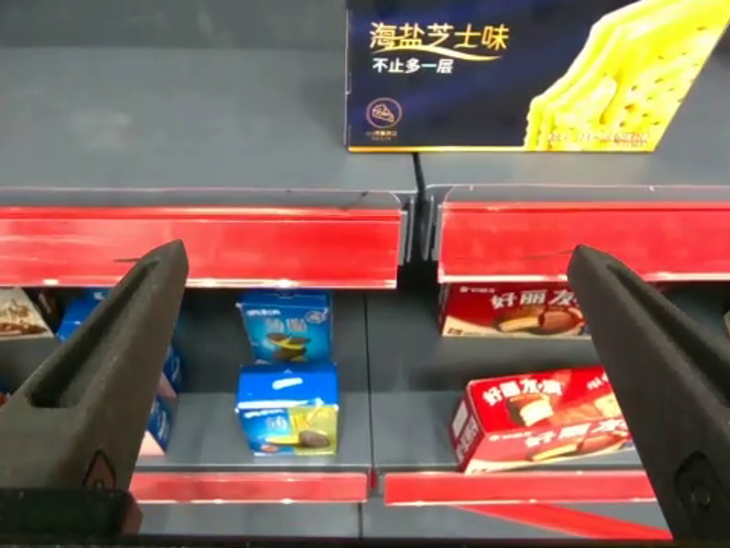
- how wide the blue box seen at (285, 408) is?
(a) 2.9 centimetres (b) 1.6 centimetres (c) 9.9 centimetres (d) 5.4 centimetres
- c
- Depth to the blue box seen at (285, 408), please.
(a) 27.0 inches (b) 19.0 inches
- b
